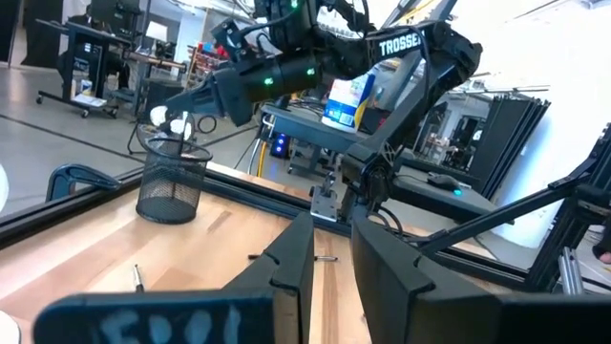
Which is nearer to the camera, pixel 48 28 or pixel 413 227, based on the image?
pixel 413 227

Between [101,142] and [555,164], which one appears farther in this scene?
[555,164]

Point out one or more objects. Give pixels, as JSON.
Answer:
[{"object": "black mesh cup", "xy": [173, 186]}]

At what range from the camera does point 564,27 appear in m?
3.44

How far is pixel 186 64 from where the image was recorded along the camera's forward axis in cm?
434.1

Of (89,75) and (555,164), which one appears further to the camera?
(89,75)

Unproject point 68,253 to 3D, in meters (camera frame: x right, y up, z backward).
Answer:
(-0.243, -0.080, -0.310)

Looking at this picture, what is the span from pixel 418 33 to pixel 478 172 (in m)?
3.71

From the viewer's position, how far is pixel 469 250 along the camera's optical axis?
63.3cm

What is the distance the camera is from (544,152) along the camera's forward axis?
10.957 ft

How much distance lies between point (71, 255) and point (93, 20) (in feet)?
13.89

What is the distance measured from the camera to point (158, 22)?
13.371 ft

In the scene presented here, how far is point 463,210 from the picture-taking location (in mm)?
842

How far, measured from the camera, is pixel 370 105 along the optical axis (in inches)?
34.80

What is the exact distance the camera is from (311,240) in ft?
0.29

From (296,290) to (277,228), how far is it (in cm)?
45.2

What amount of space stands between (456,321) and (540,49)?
15.507 feet

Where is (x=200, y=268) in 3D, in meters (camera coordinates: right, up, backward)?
(-0.124, -0.106, -0.352)
